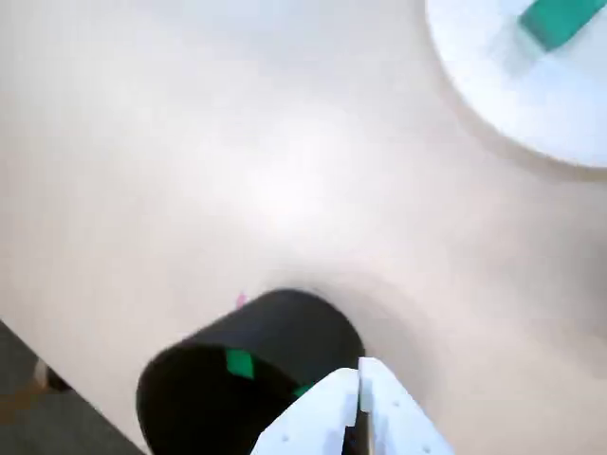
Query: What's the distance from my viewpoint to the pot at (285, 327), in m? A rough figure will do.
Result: I'd say 0.19 m.
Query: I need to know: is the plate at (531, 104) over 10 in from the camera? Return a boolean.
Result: False
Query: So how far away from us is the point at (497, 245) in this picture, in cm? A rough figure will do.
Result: Roughly 20 cm.
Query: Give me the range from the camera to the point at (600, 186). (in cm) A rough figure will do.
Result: The point at (600, 186) sits about 18 cm away.
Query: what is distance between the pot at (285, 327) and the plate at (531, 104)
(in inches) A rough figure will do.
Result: 7 in or so.
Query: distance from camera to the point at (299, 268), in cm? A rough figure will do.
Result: Estimated at 25 cm.
